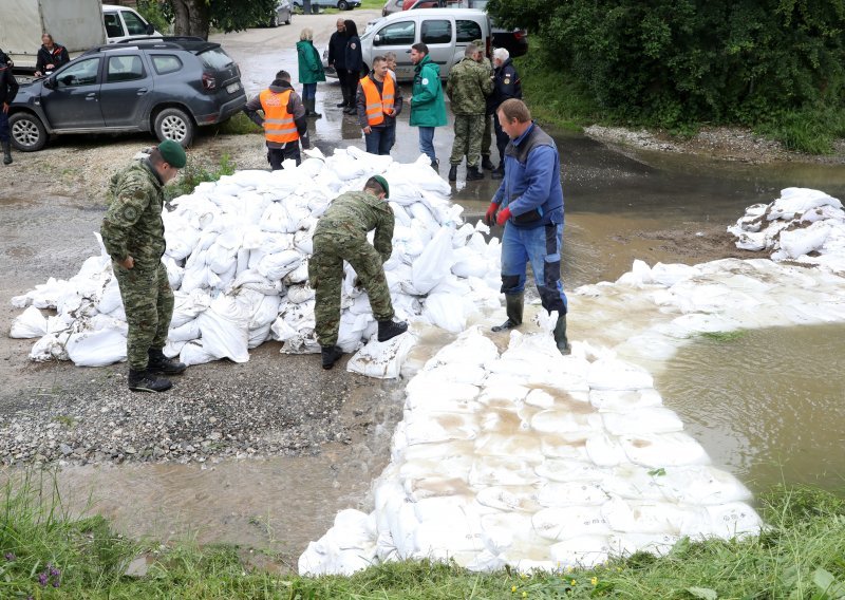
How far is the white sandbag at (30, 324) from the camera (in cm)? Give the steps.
Edge pixels: (11, 322), (47, 322)
True span ≈ 29.1 cm
Apparent span = 47 − 11 = 36 px
Focal length ≈ 780 px
Distance from the camera = focal length × true span ÷ apparent span = 780 × 29.1 ÷ 36 = 630.5 cm
